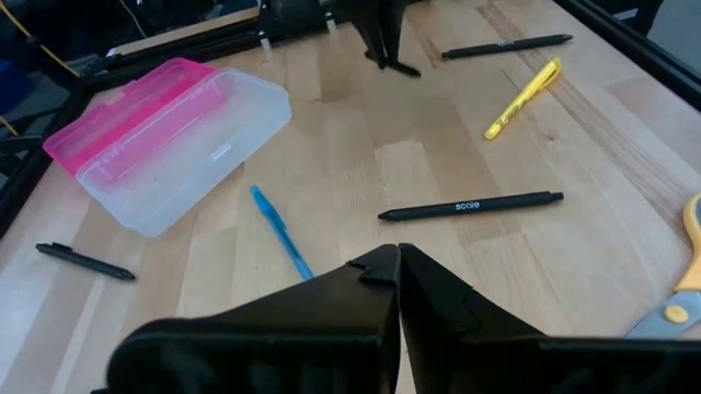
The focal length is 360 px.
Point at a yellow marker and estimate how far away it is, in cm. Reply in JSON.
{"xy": [549, 72], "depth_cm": 36.4}
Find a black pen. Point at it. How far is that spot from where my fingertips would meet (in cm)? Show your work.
Where the fingertips would meet: at (386, 262), depth ≈ 11.0 cm
Black pen: at (543, 197), depth ≈ 27.7 cm
Forward = object depth - fingertip depth = 27.7 - 11.0 = 16.7 cm
Right of the fingertips ≈ 13.9 cm
Down from the fingertips ≈ -2.1 cm
Total distance = sqrt(forward^2 + right^2 + down^2) = sqrt(16.7^2 + 13.9^2 + (-2.1)^2) = 21.8 cm
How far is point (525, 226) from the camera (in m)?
0.27
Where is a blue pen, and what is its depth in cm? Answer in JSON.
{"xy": [264, 204], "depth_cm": 33.7}
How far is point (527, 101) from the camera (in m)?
0.35
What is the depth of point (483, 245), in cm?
27.1
